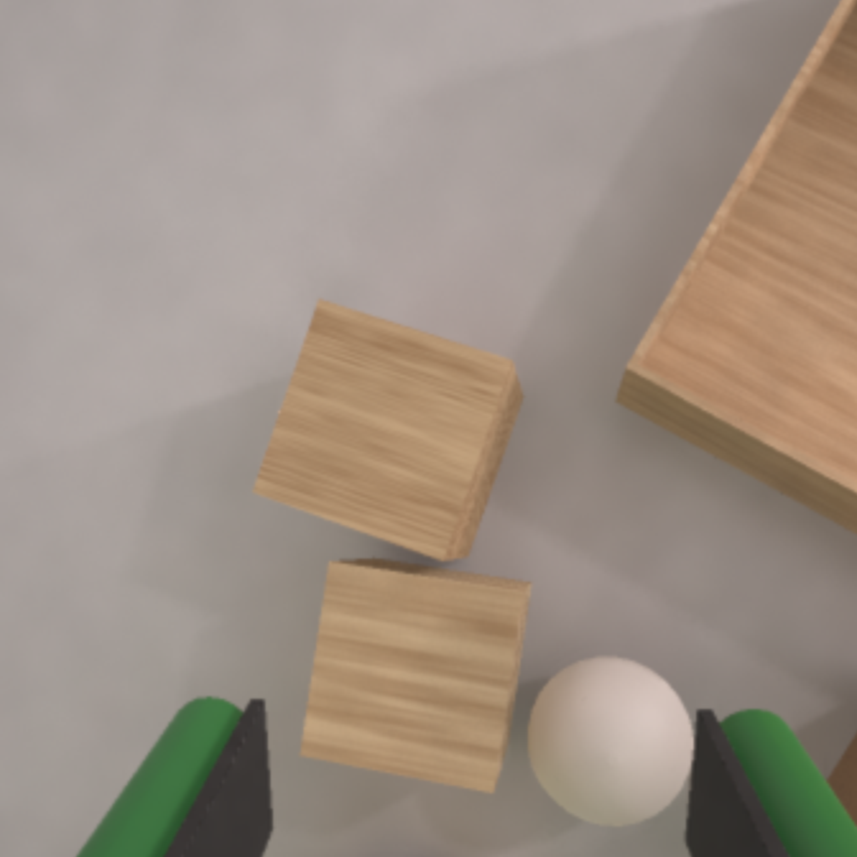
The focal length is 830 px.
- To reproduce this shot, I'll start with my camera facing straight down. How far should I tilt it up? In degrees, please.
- 12 degrees
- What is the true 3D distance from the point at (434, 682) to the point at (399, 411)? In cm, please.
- 7 cm
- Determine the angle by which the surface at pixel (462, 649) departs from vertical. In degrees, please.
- 90 degrees
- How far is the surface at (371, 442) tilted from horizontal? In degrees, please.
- 0 degrees
